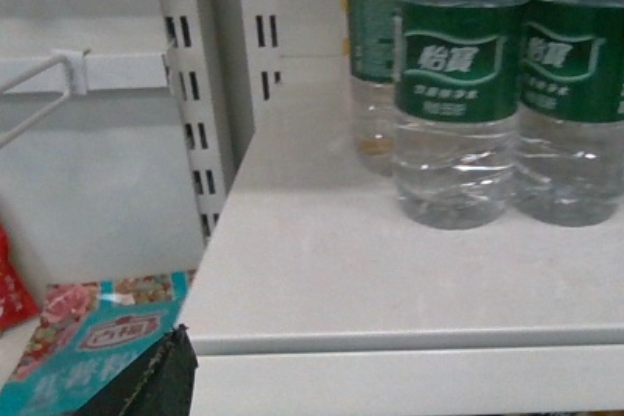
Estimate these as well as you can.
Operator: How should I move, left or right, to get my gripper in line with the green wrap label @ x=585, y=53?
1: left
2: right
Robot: 2
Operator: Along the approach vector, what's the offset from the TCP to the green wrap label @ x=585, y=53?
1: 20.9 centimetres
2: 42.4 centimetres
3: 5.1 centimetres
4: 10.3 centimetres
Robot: 1
